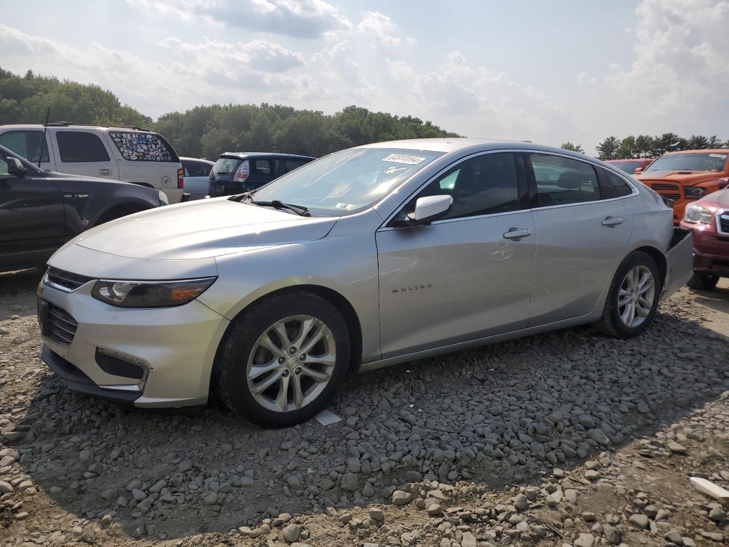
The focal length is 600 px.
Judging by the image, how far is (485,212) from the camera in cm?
414

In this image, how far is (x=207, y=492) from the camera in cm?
287

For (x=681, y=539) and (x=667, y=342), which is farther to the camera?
(x=667, y=342)

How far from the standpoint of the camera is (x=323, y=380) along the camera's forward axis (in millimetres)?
3500

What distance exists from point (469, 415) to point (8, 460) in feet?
8.33

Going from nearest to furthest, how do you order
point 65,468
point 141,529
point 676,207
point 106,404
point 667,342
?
1. point 141,529
2. point 65,468
3. point 106,404
4. point 667,342
5. point 676,207

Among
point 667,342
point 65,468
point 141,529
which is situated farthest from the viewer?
point 667,342

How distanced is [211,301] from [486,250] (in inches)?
74.2

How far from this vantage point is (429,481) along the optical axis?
2.98m

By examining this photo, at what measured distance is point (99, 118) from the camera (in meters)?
45.9

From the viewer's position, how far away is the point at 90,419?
3514mm

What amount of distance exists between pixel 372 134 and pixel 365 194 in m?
46.7

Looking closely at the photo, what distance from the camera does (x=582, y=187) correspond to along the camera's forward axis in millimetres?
4785

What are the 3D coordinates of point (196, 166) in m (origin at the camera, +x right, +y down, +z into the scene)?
(-4.66, -2.96, 16.70)

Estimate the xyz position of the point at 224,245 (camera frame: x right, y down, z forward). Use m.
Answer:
(-0.77, -0.15, 3.32)

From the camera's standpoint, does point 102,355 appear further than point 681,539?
Yes

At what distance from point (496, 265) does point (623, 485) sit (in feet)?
5.27

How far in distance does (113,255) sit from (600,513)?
9.32 feet

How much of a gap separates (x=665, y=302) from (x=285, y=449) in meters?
5.01

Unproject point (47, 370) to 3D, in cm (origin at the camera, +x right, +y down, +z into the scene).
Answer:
(-219, 67, 416)

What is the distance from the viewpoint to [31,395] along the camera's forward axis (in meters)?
3.81

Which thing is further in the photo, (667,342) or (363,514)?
(667,342)

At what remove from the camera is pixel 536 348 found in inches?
193
